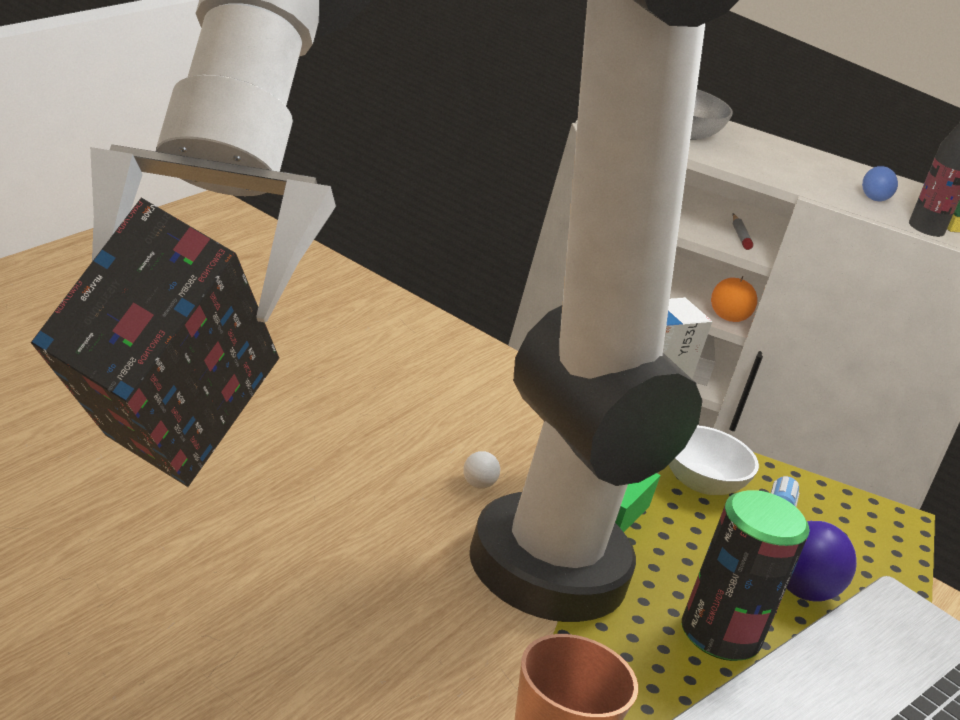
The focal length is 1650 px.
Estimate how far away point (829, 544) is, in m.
1.34
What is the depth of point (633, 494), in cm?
138.8
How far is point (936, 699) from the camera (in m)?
1.28
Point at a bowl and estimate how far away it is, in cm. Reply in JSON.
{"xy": [714, 463], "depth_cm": 151.7}
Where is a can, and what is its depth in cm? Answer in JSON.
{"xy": [744, 575], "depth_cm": 123.6}
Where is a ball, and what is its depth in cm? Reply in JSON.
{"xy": [481, 469], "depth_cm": 138.4}
